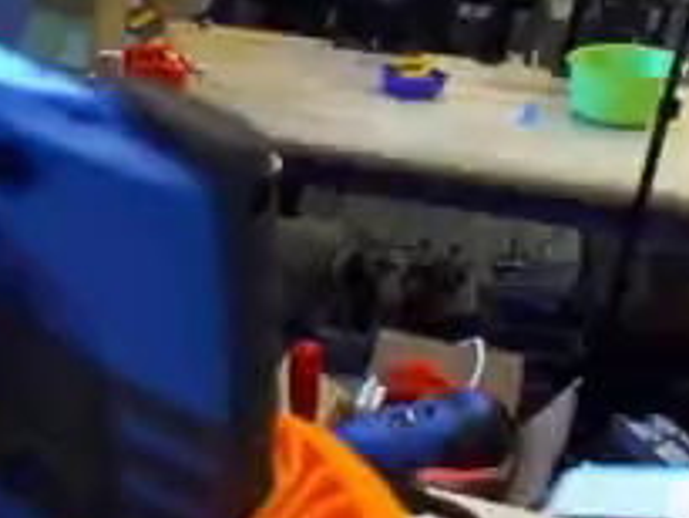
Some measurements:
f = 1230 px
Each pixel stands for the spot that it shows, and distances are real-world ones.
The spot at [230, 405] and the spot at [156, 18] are 2.9 metres apart.
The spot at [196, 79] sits 2.5 metres from the camera.
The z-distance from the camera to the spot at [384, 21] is 3.2 metres.
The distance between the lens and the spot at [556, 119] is 2.5 metres.
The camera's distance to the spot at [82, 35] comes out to 2.4 metres.
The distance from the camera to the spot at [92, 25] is 2.4 metres.
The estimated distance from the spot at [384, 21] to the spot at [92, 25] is 1.0 metres.
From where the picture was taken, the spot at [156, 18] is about 3.0 metres away.
